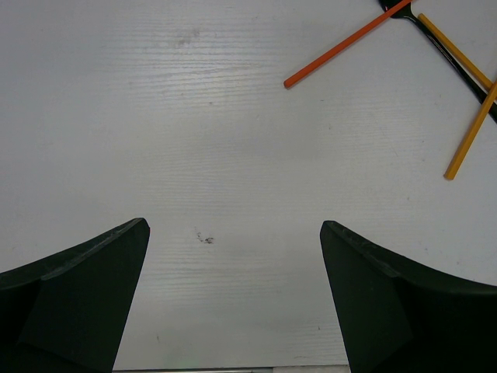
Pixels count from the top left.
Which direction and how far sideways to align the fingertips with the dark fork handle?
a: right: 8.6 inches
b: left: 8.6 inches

a

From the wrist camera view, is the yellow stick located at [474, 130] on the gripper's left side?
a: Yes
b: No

b

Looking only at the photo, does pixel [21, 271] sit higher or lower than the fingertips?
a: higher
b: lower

b

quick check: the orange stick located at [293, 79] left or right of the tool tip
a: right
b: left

a

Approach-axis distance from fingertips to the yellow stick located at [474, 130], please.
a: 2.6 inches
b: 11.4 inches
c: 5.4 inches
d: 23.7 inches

c

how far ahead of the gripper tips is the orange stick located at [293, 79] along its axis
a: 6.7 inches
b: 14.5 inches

a

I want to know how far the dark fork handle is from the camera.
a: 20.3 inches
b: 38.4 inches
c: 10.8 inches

c

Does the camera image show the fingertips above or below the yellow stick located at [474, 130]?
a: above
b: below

b

